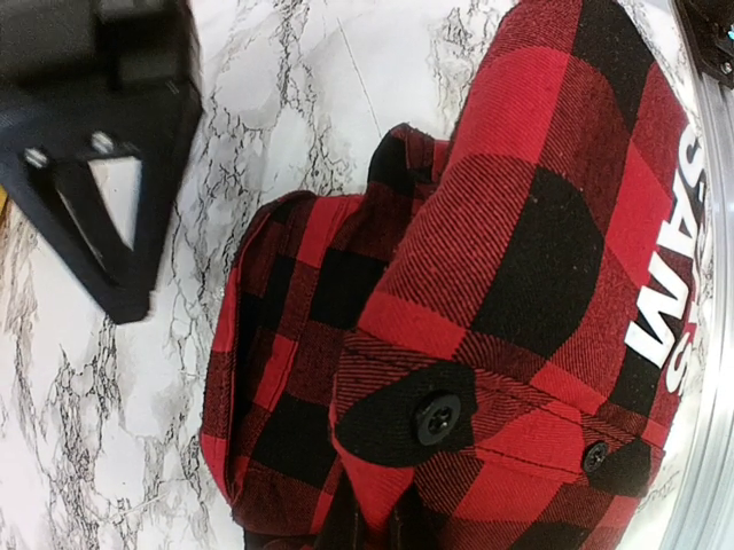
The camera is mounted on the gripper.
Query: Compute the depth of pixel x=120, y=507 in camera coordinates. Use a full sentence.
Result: Pixel x=120, y=507 sits 18 cm from the camera.
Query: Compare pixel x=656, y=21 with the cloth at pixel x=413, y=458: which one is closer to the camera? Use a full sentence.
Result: Depth-wise, of pixel x=656, y=21 and the cloth at pixel x=413, y=458, the nearer is the cloth at pixel x=413, y=458.
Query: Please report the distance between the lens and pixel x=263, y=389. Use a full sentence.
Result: From where the picture was taken, pixel x=263, y=389 is about 18 cm away.
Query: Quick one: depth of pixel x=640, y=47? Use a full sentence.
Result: From the lens, pixel x=640, y=47 is about 9 cm away.
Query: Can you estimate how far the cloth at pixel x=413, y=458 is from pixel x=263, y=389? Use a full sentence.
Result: The straight-line distance between pixel x=263, y=389 and the cloth at pixel x=413, y=458 is 12 cm.
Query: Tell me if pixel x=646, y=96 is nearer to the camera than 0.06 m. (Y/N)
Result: N
